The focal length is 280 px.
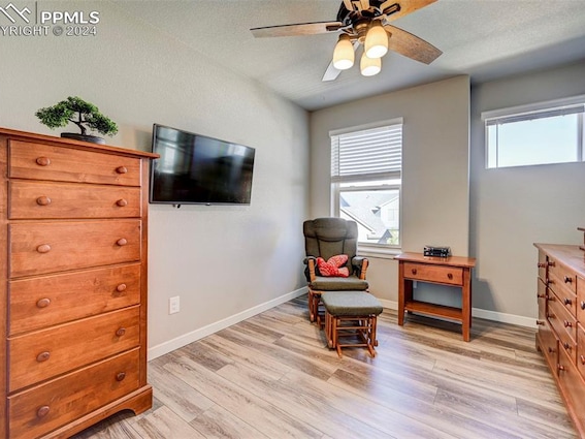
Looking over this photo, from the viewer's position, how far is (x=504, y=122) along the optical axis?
2.90 meters

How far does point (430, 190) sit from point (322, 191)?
1.42 metres

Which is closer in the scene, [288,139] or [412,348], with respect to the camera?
[412,348]

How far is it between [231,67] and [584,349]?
3319 millimetres

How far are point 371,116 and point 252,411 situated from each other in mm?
3303

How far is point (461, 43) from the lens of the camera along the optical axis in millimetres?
2313

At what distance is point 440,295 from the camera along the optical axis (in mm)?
3060

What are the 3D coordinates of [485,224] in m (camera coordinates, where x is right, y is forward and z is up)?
(2.11, 2.97, -0.06)

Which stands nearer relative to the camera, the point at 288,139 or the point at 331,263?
the point at 331,263

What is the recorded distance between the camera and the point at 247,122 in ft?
9.94

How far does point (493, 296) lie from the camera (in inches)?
115

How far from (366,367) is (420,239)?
5.51ft

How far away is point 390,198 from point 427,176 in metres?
0.52

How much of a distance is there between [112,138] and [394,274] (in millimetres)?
3133

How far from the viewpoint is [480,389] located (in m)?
1.80

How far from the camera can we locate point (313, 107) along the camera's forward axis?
387cm

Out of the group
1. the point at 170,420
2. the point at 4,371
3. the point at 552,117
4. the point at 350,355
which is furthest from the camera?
the point at 552,117

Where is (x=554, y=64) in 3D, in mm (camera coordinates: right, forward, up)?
(2496, 2563, 1473)

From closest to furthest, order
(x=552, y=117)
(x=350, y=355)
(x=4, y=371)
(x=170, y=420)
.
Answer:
(x=4, y=371)
(x=170, y=420)
(x=350, y=355)
(x=552, y=117)

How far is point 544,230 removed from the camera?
106 inches

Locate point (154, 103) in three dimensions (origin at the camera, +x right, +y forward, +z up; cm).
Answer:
(-111, 227, 93)

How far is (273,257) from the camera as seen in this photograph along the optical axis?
3432 mm

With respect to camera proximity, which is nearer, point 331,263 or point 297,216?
point 331,263
